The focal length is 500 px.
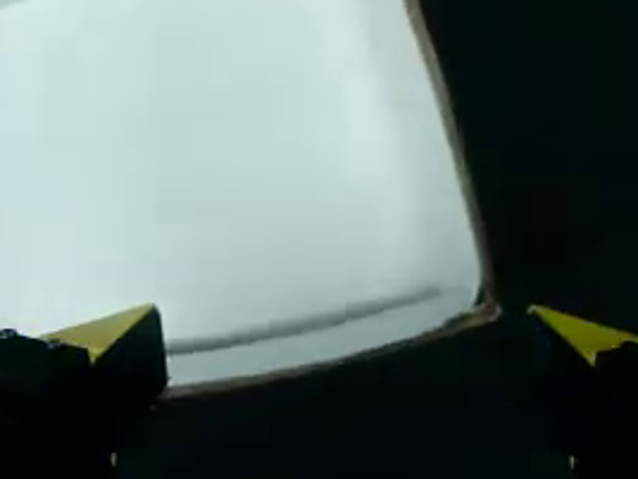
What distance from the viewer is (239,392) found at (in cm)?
32.1

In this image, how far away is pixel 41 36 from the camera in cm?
32.0

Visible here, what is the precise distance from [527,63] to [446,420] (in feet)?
0.885

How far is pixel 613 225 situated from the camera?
1.116 ft

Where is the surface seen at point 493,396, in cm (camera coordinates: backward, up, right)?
(-32.9, -11.6, 11.9)

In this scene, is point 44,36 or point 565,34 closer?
point 44,36

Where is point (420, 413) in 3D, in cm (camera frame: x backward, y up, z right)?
(-32.6, -12.1, 6.6)

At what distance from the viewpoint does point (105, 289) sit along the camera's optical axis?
319 mm

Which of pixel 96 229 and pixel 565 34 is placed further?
pixel 565 34

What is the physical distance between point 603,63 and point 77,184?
0.417m

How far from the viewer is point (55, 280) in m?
0.316

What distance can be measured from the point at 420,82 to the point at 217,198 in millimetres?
154

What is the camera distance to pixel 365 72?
0.330 meters

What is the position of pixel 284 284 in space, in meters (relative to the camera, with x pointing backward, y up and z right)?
(-0.326, -0.030, -0.022)

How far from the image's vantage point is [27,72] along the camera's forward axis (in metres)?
0.319

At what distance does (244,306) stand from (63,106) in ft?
0.623

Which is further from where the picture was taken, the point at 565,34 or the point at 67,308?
the point at 565,34

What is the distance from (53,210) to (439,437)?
1.001ft

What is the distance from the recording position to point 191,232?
324 millimetres

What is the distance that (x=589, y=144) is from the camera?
1.123ft

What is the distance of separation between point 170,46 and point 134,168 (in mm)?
90
